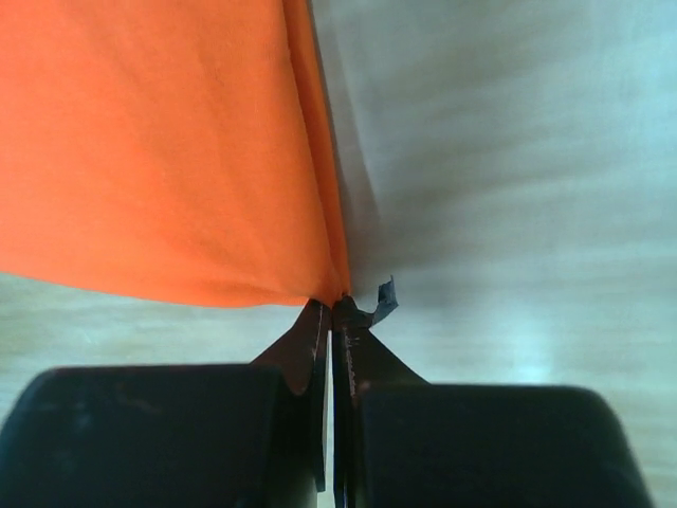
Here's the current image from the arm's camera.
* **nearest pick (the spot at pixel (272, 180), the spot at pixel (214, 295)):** the spot at pixel (272, 180)
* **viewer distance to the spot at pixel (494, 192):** 0.112 m
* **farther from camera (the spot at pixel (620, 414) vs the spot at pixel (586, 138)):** the spot at pixel (620, 414)
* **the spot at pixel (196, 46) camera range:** 0.111 m
